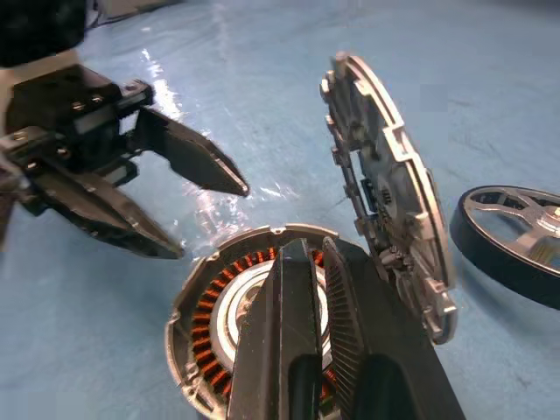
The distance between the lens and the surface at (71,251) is 22.8cm.
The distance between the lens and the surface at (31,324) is 19.2cm.
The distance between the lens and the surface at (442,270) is 7.4cm.
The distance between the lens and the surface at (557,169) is 22.2cm.
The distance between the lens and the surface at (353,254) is 8.0cm.
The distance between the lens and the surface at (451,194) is 22.0cm.
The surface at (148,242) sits 14.0cm from the camera.
